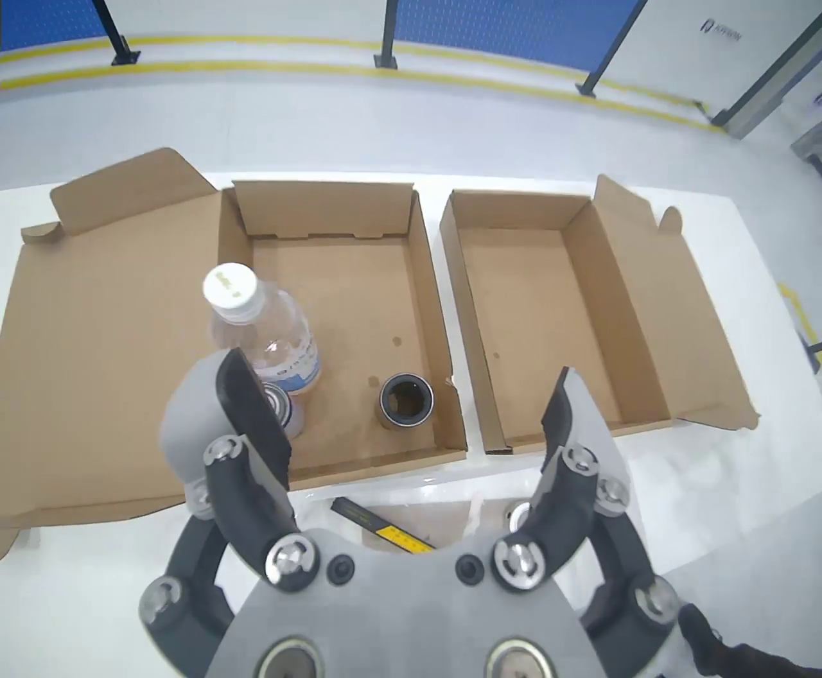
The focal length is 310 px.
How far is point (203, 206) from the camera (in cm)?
32.0
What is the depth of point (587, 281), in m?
0.438
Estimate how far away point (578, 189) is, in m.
0.519
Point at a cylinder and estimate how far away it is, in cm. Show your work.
Pixel: (406, 396)
Edge pixels: (377, 401), (433, 401)
Apparent size = 433 - 377 = 56 px
True size: about 5.3 cm
Distance from the camera = focal length * true size / apparent size = 310 * 5.3 / 56 = 29.3 cm
